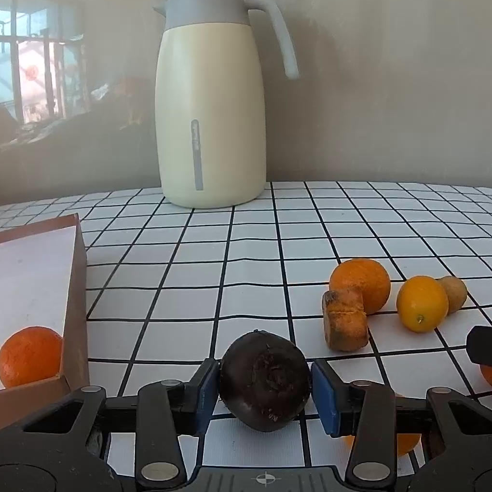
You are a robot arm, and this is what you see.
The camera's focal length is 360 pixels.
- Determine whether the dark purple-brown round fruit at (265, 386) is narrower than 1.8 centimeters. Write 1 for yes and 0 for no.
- 0
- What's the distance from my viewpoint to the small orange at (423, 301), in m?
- 0.200 meters
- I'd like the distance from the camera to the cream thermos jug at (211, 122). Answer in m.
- 0.357 meters
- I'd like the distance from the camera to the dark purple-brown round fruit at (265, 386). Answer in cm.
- 13.5 centimeters
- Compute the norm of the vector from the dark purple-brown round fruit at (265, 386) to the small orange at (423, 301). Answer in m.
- 0.118 meters
